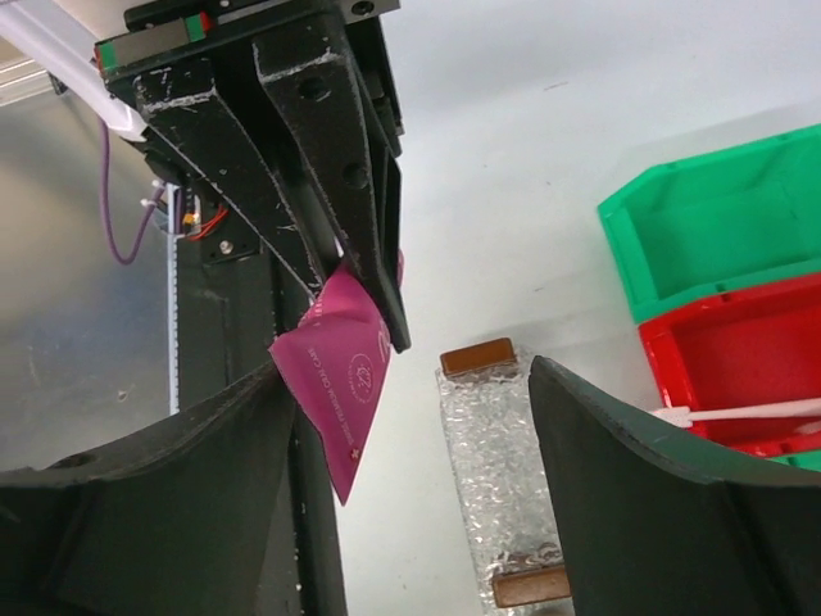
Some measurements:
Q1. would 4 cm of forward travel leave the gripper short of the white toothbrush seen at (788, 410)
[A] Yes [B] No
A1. A

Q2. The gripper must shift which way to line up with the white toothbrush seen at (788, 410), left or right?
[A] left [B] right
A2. B

